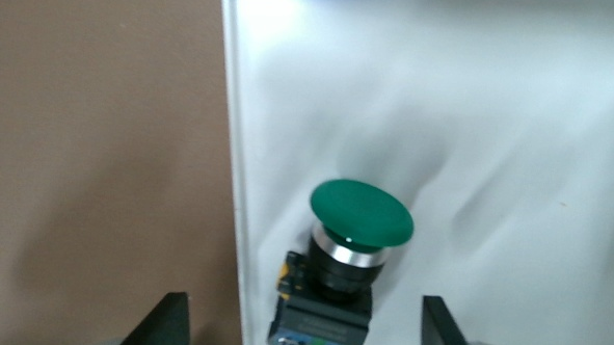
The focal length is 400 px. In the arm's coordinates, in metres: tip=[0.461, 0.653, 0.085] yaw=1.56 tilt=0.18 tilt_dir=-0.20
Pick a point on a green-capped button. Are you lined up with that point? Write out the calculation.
Green-capped button: at (347, 266)
Going straight down, the gripper lands at: (314, 264)
Offset right in the picture ≈ 0.017 m
Offset up in the picture ≈ 0.002 m
Picture right, in the arm's axes = (cos(yaw), sin(yaw)) = (cos(1.56), sin(1.56)) = (0.011, 1.000)
Picture up, in the arm's axes = (-sin(yaw), cos(yaw)) = (-1.000, 0.011)
Move = offset right × picture right + offset up × picture up = 0.017 × (0.011, 1.000) + 0.002 × (-1.000, 0.011) = (-0.002, 0.017) m
New position = tip + move = (0.461, 0.653) + (-0.002, 0.017) = (0.459, 0.670) m
Length of the move = √((-0.002)² + 0.017²) = 0.017 m
Lined up (within 0.02 m)? 0.017 < 0.02, so yes
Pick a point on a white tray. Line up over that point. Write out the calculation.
White tray: at (498, 97)
Going straight down, the gripper lands at: (314, 264)
Offset right in the picture ≈ 0.096 m
Offset up in the picture ≈ 0.075 m
Picture right, in the arm's axes = (cos(yaw), sin(yaw)) = (cos(1.56), sin(1.56)) = (0.011, 1.000)
Picture up, in the arm's axes = (-sin(yaw), cos(yaw)) = (-1.000, 0.011)
Move = offset right × picture right + offset up × picture up = 0.096 × (0.011, 1.000) + 0.075 × (-1.000, 0.011) = (-0.074, 0.097) m
New position = tip + move = (0.461, 0.653) + (-0.074, 0.097) = (0.387, 0.750) m
Length of the move = √((-0.074)² + 0.097²) = 0.122 m
Lined up before the move (within 0.02 m)? 0.122 ≥ 0.02, so no
